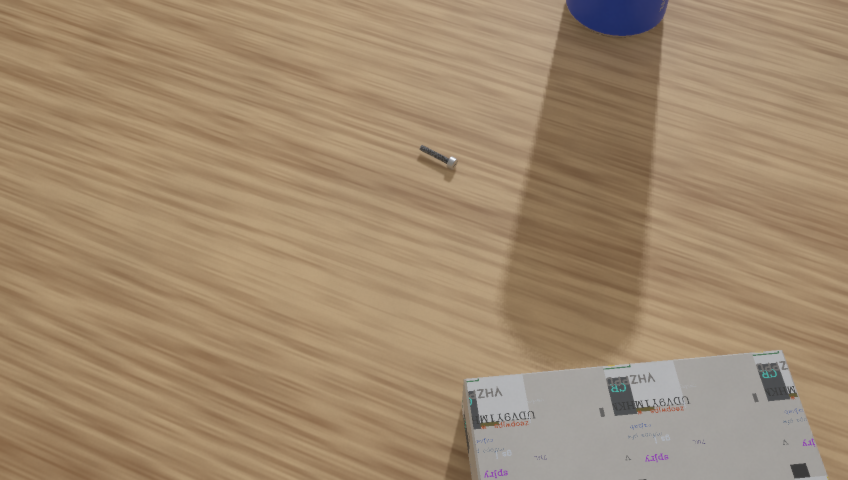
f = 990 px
Point (71, 90) and point (438, 477) differ in depth, and the closer of them is point (438, 477).
The offset in depth of the bolt located at (440, 157) relative to point (819, 475) is 11.1 centimetres.
Point (667, 414) and the bolt located at (440, 157) are 16.4 centimetres apart.
In this image, the depth of point (464, 149) is roughly 47.1 centimetres.
Comparing point (667, 414) and point (449, 201), the more distant object is point (449, 201).
Point (654, 166) lies at roughly 46.6 centimetres from the camera.
